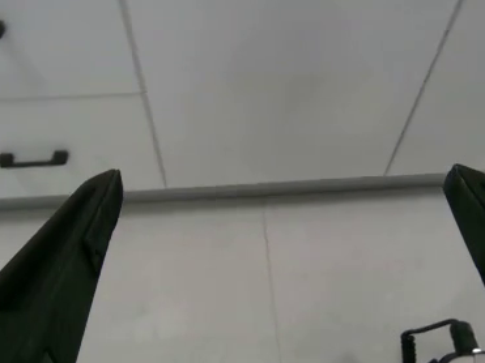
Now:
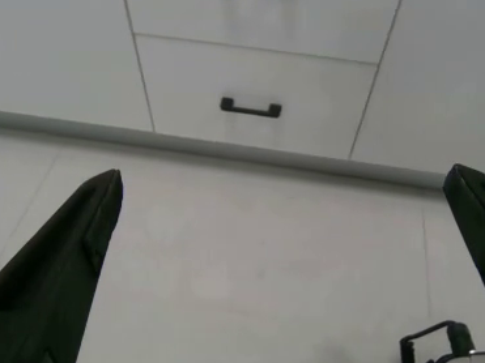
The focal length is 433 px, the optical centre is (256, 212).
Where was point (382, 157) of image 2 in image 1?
[200, 179]
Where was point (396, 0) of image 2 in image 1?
[124, 26]
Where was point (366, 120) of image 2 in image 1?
[163, 148]
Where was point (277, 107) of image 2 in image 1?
[63, 153]
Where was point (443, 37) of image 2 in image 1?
[194, 54]
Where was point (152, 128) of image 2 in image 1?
out of view
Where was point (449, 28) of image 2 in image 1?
[194, 45]
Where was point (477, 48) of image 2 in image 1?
[235, 60]
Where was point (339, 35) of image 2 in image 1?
[84, 71]
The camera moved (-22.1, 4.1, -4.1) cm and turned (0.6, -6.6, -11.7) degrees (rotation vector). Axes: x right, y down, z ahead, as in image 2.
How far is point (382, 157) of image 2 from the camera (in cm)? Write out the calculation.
Match in image 1: (200, 179)
Lens distortion: small
Without the rotation = (200, 179) rotated by (-0.6, 6.6, 11.7) degrees = (257, 178)
Disparity in x = 257 - 382 = -125 px
Pixels from centre = 257 - 256 = 1 px
Depth = (focal length * move right - pixels from centre * move ahead) / disparity = (433 * (-22.1) - 1 * (-4.1)) / (-125) = (-9569.3 - (-4.1)) / (-125) = -9565.2 / (-125) = 76.5 cm
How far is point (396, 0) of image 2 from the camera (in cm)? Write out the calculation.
Match in image 1: (124, 26)
Lens distortion: small
Without the rotation = (124, 26) rotated by (-0.6, 6.6, 11.7) degrees = (215, 18)
Disparity in x = 215 - 396 = -181 px
Pixels from centre = 215 - 256 = -41 px
Depth = (focal length * move right - pixels from centre * move ahead) / disparity = (433 * (-22.1) - (-41) * (-4.1)) / (-181) = (-9569.3 - 168.1) / (-181) = -9737.4 / (-181) = 53.8 cm
